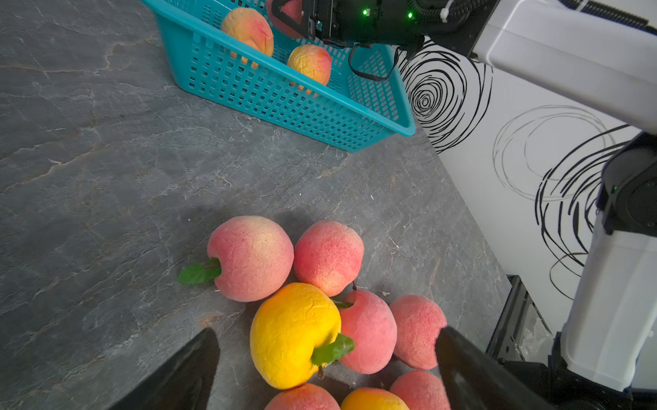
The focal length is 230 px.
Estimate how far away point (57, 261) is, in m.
0.171
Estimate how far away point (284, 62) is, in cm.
41.0
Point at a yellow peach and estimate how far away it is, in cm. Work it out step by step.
Location: (295, 333)
Edges: (255, 314), (314, 348)
Size in pixels = √((314 - 255)² + (348 - 314)²) = 68 px
True size ≈ 5.5 cm
Distance = focal length × true size / size in pixels = 230 × 5.5 / 68 = 18.6 cm
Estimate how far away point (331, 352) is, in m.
0.178
